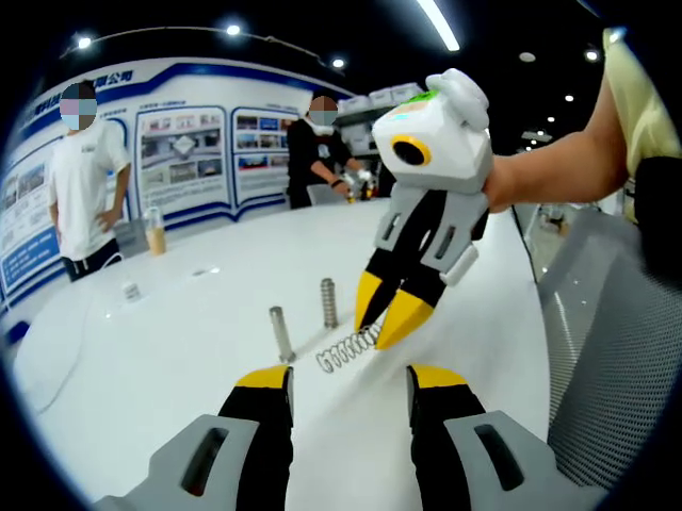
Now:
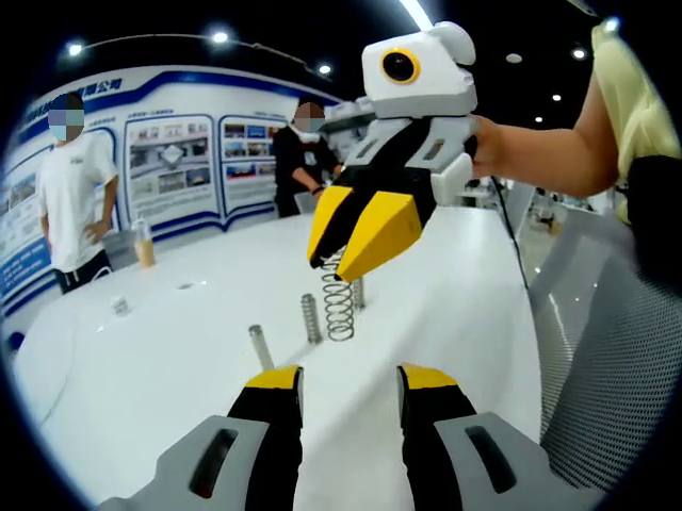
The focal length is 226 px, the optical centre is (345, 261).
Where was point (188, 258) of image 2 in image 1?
[200, 246]
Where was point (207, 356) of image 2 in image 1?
[222, 340]
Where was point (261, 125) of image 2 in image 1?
[274, 117]
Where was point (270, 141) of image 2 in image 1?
[282, 133]
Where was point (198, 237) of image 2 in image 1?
[209, 227]
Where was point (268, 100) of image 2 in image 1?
[280, 93]
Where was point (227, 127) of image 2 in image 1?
[240, 118]
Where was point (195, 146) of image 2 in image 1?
[207, 137]
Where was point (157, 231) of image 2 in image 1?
[168, 221]
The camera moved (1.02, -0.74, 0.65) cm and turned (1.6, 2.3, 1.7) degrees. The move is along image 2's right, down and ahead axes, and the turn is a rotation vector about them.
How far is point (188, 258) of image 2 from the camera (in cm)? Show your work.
In image 1: (200, 246)
Lens distortion: too large to triangulate
Depth ~ 64.3 cm
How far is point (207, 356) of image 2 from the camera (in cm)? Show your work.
In image 1: (222, 340)
Lens distortion: too large to triangulate
Depth ~ 21.3 cm
